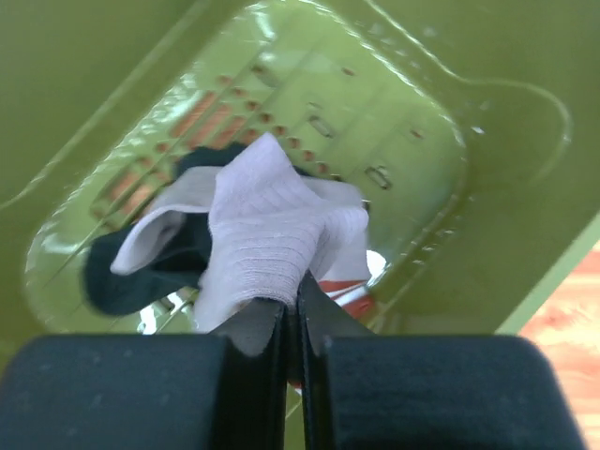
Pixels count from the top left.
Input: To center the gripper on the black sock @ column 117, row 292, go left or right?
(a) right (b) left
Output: b
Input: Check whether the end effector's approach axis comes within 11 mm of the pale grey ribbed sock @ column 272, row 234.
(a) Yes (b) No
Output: b
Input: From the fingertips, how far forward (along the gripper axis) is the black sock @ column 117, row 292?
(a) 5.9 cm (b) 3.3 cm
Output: a
